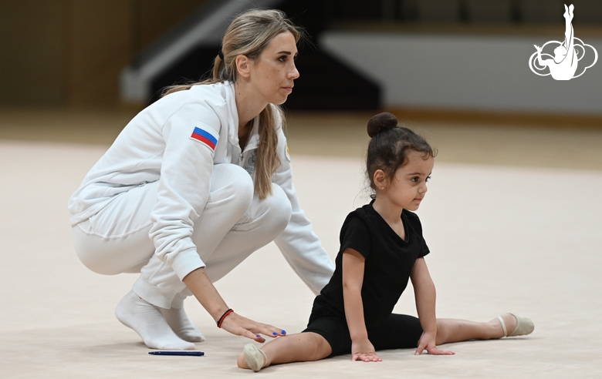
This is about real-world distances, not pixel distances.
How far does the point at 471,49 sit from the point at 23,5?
7894mm

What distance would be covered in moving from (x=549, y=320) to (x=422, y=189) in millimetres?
1110

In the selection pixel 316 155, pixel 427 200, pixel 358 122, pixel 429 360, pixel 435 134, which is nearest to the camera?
pixel 429 360

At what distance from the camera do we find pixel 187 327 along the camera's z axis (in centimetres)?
493

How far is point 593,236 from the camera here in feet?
28.2

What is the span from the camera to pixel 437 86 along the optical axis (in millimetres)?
28250

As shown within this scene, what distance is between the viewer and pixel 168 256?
4.29m

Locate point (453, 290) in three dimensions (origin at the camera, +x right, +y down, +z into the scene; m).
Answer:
(0.52, 0.35, 6.29)

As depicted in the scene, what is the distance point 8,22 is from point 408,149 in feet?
87.6

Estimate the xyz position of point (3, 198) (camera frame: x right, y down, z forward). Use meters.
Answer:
(-1.70, 0.05, 10.55)

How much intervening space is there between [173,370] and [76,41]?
27.1m

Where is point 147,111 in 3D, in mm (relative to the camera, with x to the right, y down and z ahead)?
(-402, -205, 4844)

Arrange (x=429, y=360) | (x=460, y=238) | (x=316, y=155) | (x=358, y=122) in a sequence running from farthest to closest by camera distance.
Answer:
(x=358, y=122) > (x=316, y=155) > (x=460, y=238) > (x=429, y=360)

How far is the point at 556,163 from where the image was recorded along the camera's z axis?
15797mm

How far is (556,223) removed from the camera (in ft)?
30.8

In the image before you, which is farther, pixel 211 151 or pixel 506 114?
pixel 506 114

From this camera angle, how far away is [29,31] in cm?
3069

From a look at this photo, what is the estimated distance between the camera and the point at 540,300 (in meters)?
6.02

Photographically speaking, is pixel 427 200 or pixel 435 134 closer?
pixel 427 200

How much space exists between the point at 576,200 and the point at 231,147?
6.55 m

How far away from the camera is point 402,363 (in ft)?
14.4

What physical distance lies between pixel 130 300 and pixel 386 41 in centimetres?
2392
